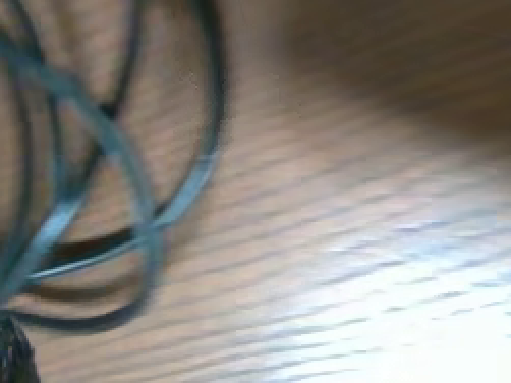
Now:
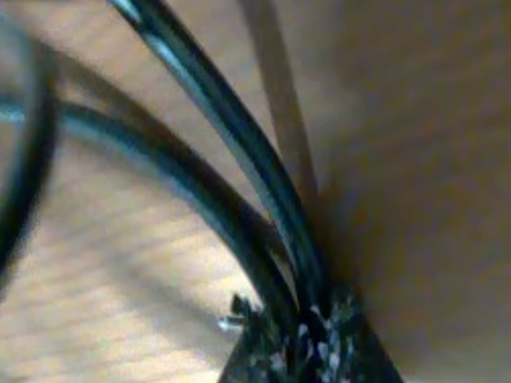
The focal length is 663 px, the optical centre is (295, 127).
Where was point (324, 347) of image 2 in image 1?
on the gripper
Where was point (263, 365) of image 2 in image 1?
on the gripper
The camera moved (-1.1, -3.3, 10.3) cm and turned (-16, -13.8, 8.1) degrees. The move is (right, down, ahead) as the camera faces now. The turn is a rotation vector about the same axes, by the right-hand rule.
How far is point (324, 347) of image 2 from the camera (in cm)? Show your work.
In image 1: it moves with the camera, so can't triangulate
Depth ≈ 7.9 cm
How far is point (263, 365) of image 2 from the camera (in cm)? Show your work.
In image 1: it moves with the camera, so can't triangulate
Depth ≈ 7.6 cm
